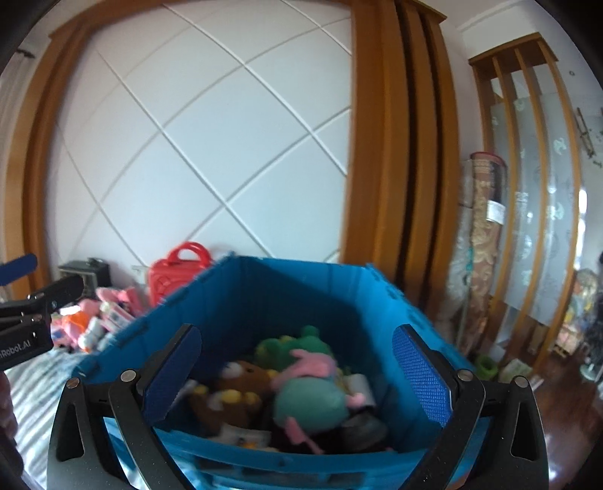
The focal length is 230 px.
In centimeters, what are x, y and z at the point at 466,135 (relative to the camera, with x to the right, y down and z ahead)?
(89.6, -64.6, 86.2)

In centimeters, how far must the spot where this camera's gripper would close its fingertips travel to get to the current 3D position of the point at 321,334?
56.9

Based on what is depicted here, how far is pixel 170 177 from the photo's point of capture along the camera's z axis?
744 mm

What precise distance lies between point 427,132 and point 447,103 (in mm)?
230

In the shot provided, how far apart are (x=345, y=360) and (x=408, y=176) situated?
0.64 metres

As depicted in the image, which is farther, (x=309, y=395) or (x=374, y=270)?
(x=374, y=270)

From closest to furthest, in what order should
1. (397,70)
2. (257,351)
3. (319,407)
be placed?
(319,407)
(257,351)
(397,70)

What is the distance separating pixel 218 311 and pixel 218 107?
0.73 meters

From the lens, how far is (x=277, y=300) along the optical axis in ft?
2.14

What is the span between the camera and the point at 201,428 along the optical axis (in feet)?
0.90

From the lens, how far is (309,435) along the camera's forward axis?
0.764ft

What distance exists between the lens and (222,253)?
2.755 feet

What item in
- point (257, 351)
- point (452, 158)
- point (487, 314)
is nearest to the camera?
point (257, 351)

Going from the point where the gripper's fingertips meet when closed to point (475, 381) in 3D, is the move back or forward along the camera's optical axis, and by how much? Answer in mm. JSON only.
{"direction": "back", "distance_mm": 72}

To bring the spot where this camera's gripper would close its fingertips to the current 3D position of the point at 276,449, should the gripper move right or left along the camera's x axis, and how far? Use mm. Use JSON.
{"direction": "left", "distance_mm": 31}

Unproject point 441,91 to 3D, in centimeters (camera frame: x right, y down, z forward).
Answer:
(60.9, -70.4, 65.0)

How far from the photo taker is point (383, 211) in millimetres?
748

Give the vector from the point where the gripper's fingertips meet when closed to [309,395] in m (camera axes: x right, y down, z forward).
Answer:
(0.015, 0.142, 0.134)

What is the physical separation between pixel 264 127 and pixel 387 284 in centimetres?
68.3

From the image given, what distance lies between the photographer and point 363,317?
0.55 metres

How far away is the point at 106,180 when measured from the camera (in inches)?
27.12

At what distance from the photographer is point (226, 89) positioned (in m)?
0.69

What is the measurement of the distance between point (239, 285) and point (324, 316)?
0.26 m

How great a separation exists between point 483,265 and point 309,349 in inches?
36.07

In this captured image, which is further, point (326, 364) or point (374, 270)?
point (374, 270)

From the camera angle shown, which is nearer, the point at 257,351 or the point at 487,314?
the point at 257,351

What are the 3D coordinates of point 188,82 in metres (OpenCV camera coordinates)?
(-0.432, -0.697, 0.654)
